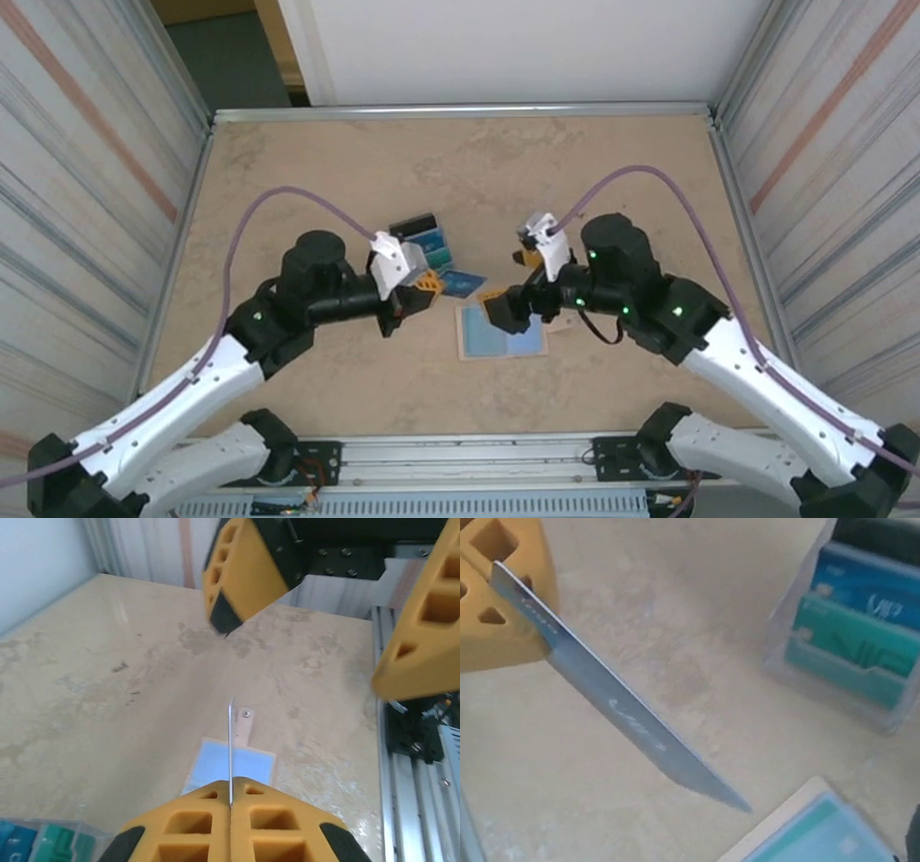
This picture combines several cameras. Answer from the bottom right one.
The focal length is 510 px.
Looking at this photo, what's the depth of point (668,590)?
46.2 cm
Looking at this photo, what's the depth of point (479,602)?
12.5 cm
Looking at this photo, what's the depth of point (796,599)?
36.8 cm
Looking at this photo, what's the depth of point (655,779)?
37.7 cm
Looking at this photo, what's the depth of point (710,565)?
46.3 cm
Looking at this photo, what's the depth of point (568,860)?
36.3 cm
